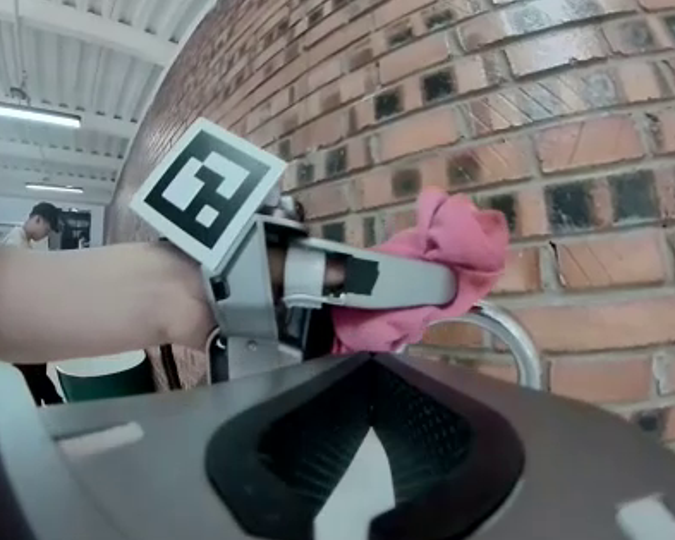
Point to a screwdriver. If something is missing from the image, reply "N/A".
N/A
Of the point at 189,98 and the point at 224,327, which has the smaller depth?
Closer: the point at 224,327
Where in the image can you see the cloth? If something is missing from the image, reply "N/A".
438,246
